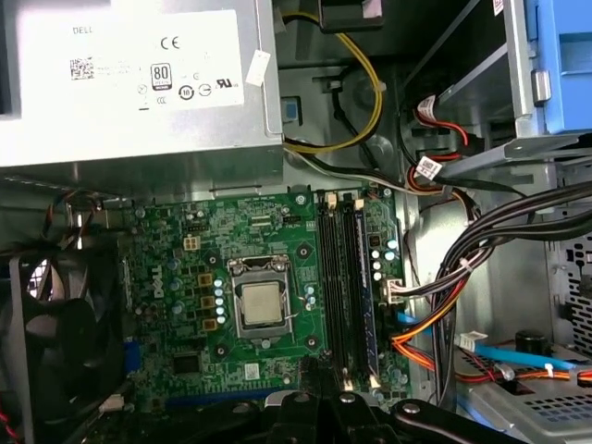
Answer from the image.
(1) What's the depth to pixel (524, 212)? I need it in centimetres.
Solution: About 22.8 cm
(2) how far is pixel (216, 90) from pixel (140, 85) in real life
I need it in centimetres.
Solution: About 3.3 cm
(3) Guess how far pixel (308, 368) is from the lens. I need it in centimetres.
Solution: About 14.8 cm
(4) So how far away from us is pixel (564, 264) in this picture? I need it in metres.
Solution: About 0.319 m
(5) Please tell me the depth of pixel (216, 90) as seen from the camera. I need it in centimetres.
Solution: About 16.0 cm
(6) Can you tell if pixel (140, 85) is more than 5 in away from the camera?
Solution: Yes
